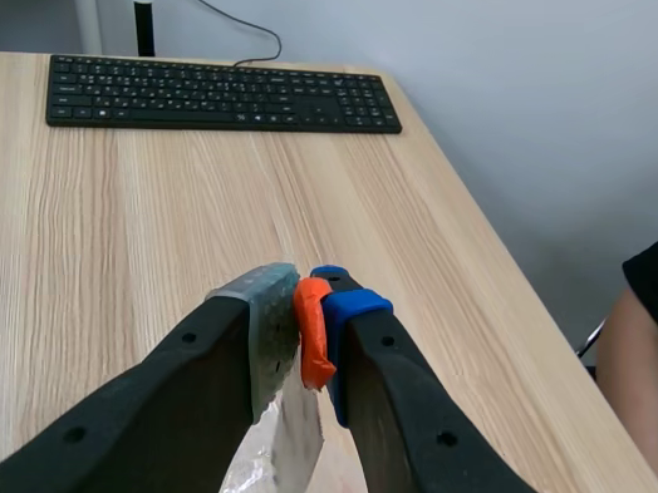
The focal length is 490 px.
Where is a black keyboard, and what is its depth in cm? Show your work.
Location: (93, 92)
Endpoints: (48, 90), (390, 101)
Size in the image = √((390 − 48)² + (101 − 90)²) = 342 px
Real size ≈ 40.8 cm
Distance from the camera = focal length × real size / size in the image = 490 × 40.8 / 342 = 58.5 cm
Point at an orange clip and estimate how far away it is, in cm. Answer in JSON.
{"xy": [310, 290], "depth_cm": 11.3}
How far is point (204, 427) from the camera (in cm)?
8.7
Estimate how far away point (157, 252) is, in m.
0.447
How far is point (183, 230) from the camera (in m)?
0.470
